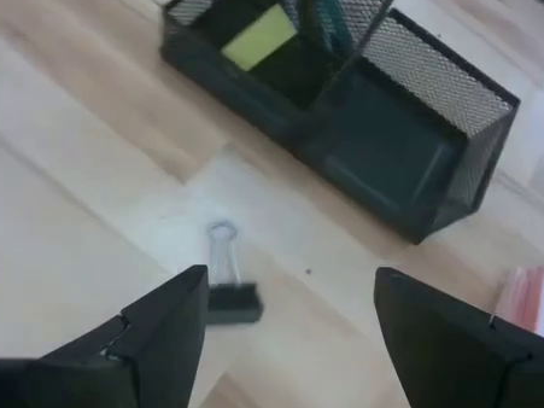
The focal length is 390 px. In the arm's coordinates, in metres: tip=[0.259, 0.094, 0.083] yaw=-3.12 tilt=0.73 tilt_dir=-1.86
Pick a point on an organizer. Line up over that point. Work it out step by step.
Organizer: pixel (351, 97)
Where the gripper would land: (227, 309)
Offset right in the picture ≈ 0.088 m
Offset up in the picture ≈ 0.151 m
Picture right, in the arm's axes = (cos(yaw), sin(yaw)) = (cos(-3.12), sin(-3.12)) = (-1.000, -0.022)
Picture up, in the arm's axes = (-sin(yaw), cos(yaw)) = (0.022, -1.000)
Move = offset right * picture right + offset up * picture up = 0.088 * (-1.000, -0.022) + 0.151 * (0.022, -1.000) = (-0.085, -0.153) m
New position = tip + move = (0.259, 0.094) + (-0.085, -0.153) = (0.174, -0.059) m
Length of the move = sqrt((-0.085)^2 + (-0.153)^2) = 0.175 m
Already lined up (within 0.02 m)? 0.175 >= 0.02, so no
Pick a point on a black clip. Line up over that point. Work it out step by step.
Black clip: pixel (232, 299)
Where the gripper would land: (227, 309)
Offset right in the picture ≈ 0.003 m
Offset up in the picture ≈ 0.005 m
Picture right, in the arm's axes = (cos(yaw), sin(yaw)) = (cos(-3.12), sin(-3.12)) = (-1.000, -0.022)
Picture up, in the arm's axes = (-sin(yaw), cos(yaw)) = (0.022, -1.000)
Move = offset right * picture right + offset up * picture up = 0.003 * (-1.000, -0.022) + 0.005 * (0.022, -1.000) = (-0.003, -0.005) m
New position = tip + move = (0.259, 0.094) + (-0.003, -0.005) = (0.256, 0.089) m
Length of the move = sqrt((-0.003)^2 + (-0.005)^2) = 0.006 m
Already lined up (within 0.02 m)? 0.006 < 0.02, so yes
